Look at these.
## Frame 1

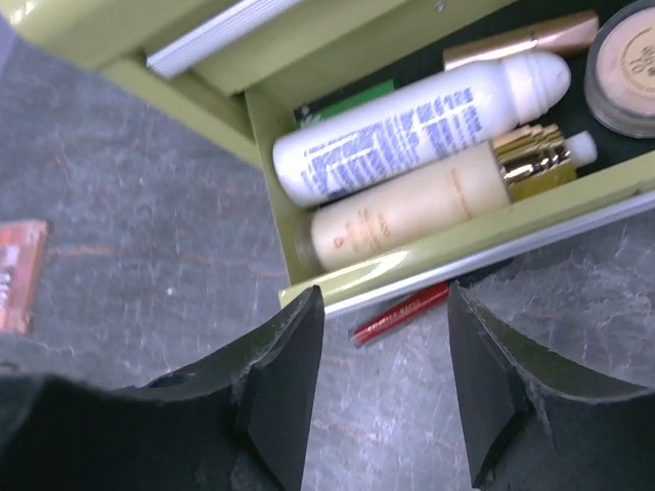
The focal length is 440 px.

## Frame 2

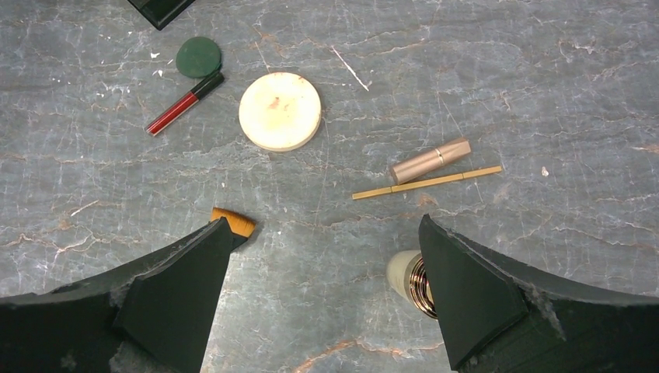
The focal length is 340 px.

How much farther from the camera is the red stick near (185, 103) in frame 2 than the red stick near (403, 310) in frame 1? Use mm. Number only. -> 116
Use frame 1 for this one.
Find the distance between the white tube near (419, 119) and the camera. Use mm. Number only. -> 221
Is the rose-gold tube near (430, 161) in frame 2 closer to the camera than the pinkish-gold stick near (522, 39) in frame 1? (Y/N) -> N.
